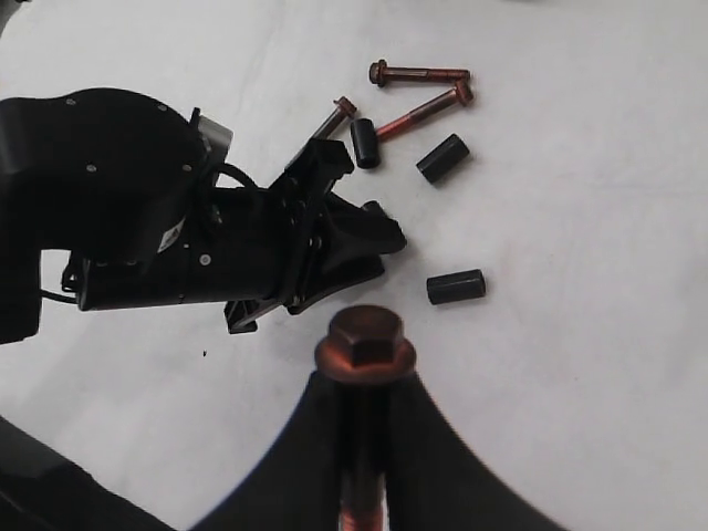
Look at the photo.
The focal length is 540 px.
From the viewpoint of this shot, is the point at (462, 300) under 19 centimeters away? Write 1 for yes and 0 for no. 0
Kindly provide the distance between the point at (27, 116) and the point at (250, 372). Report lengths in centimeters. about 24.9 centimeters
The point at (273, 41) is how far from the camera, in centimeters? about 46.7 centimeters
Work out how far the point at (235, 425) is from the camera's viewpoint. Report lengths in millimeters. about 388 millimeters
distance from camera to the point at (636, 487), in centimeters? about 28.6 centimeters
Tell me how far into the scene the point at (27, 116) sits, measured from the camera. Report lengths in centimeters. about 18.9 centimeters
